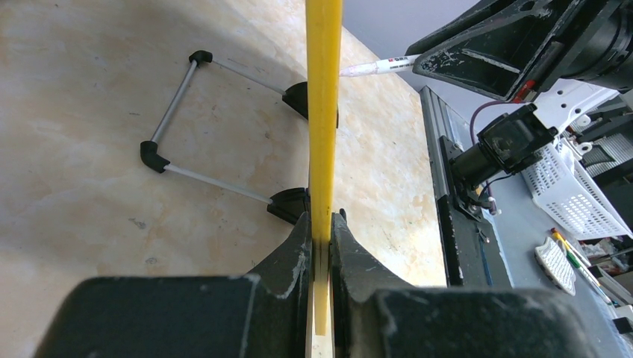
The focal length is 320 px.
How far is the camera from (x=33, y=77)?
0.695 feet

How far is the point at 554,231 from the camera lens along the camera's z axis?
2.497ft

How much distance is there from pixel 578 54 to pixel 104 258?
0.35 metres

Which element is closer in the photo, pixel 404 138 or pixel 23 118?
pixel 23 118

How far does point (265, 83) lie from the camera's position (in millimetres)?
371

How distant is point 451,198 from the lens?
19.54 inches

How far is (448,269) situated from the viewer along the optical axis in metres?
0.41

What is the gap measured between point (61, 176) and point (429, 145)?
551 millimetres

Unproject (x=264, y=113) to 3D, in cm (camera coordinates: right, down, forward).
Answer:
(-6.1, -6.9, 34.3)

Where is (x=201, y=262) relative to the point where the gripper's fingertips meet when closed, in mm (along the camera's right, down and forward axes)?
(-80, 36, 63)

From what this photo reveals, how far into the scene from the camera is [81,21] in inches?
10.30

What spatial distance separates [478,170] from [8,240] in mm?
561

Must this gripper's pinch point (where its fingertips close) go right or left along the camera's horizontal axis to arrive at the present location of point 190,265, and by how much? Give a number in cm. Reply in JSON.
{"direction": "left", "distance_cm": 8.5}

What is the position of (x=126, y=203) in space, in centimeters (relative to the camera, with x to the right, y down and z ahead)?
(-12.5, 1.5, 20.5)

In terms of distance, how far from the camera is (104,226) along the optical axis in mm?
189

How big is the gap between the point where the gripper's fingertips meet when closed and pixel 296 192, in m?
0.12

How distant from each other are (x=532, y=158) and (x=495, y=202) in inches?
5.41

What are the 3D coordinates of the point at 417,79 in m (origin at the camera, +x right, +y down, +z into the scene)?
(0.232, -0.241, 0.778)

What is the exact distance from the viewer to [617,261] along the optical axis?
364.5 cm

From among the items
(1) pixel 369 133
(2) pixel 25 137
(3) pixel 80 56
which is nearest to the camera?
(2) pixel 25 137

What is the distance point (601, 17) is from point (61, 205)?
0.35 metres

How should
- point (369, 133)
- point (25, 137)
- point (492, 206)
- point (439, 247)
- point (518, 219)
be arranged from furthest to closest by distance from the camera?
point (518, 219), point (492, 206), point (369, 133), point (439, 247), point (25, 137)

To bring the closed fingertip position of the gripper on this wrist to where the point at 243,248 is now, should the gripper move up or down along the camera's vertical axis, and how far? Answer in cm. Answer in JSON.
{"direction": "down", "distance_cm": 3.2}

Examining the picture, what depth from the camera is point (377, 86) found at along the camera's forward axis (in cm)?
59.6

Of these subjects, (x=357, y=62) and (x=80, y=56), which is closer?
(x=80, y=56)

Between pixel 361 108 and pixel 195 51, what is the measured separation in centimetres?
26.0

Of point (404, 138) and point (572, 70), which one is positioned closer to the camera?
point (572, 70)
